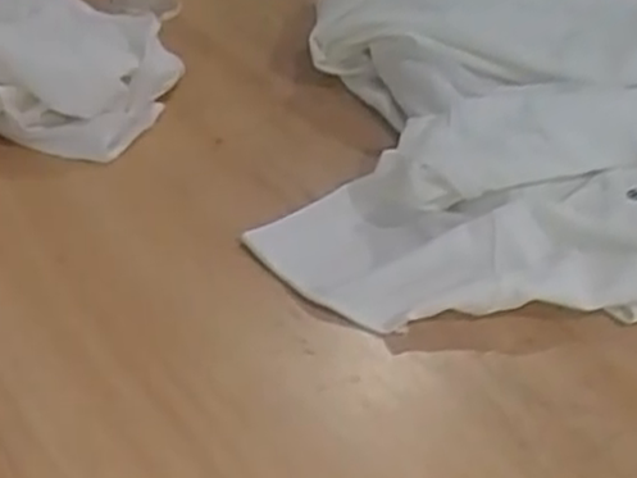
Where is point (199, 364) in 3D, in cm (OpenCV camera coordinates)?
(-7.0, 7.3, 51.3)

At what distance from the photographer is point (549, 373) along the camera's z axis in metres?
0.550

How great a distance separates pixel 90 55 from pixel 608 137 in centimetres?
37.0

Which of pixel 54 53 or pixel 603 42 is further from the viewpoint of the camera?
pixel 603 42

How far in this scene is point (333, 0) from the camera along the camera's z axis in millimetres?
718

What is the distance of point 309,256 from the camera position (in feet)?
1.891

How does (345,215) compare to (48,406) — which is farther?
(345,215)

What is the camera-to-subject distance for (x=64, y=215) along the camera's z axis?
1.928ft

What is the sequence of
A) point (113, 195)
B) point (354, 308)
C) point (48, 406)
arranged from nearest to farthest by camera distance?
point (48, 406) → point (354, 308) → point (113, 195)

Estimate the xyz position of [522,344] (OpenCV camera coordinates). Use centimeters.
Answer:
(12.4, 6.4, 56.2)

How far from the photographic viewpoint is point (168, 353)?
0.517 metres

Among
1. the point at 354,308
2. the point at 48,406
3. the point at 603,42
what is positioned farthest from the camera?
the point at 603,42

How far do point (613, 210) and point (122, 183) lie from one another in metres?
0.329

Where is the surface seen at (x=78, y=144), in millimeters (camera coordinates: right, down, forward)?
(-173, -68, 622)

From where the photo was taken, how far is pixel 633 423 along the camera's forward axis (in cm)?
53.6

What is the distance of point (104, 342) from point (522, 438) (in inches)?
9.61

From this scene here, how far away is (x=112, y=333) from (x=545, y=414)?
25.5 centimetres

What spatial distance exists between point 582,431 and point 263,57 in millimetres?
388

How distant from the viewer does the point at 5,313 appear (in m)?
0.519

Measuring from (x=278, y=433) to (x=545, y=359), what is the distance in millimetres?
175

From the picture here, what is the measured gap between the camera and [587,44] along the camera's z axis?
712 millimetres

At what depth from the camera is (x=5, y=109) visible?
0.603m
